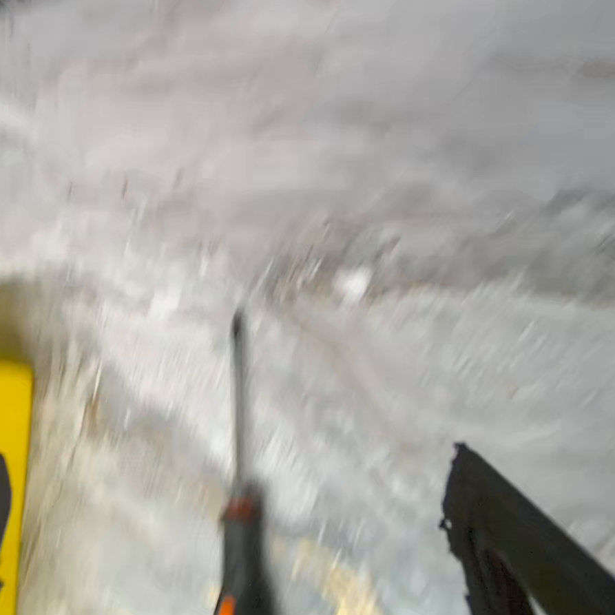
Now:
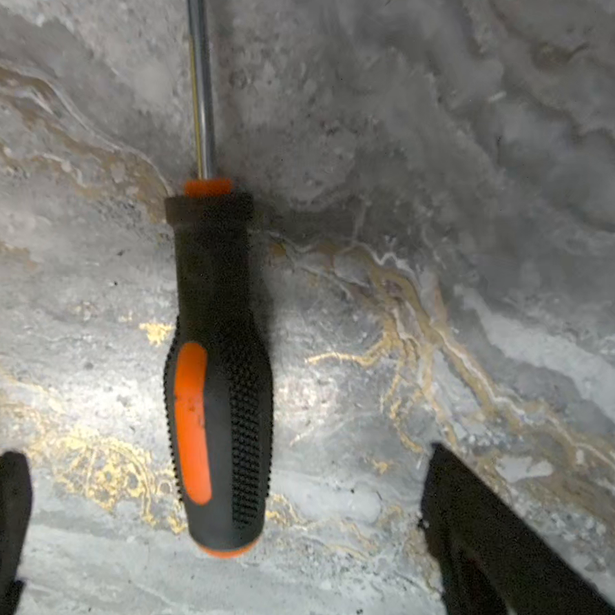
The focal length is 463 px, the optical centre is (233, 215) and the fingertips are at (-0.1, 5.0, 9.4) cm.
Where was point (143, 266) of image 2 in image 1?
[205, 551]
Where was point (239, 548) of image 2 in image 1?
out of view
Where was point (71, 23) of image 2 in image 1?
[183, 410]
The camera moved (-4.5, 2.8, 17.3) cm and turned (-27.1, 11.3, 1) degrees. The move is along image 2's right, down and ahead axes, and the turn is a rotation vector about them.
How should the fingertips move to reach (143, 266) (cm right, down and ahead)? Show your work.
Same point in image 1: (205, 551)
Lens distortion: small, but non-square pixels can throw off triangulation
Depth by eye ≈ 15.1 cm
Right of the camera = (x - centre x) · depth / focal length = (143 - 233) · 15.1 / 463 = -2.9 cm
Down from the camera = (y - centre y) · depth / focal length = (266 - 215) · 15.1 / 463 = 1.7 cm
From the fingertips = (right, down, depth) - fingertips = (-2.9, 1.7, 15.1) - (-0.1, 5.0, 9.4) = (-2.8, -3.3, 5.7) cm
If I closed now, would that point be between the fingertips? no
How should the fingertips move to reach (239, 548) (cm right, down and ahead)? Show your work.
Same point in image 1: out of view, so can't triangulate
Depth by eye ≈ 13.0 cm
Right of the camera ≈ 0.2 cm
Down from the camera ≈ 8.8 cm
From the fingertips = (right, down, depth) - fingertips = (0.2, 8.8, 13.0) - (-0.1, 5.0, 9.4) = (0.3, 3.8, 3.6) cm
If I closed now, would that point be between the fingertips? no
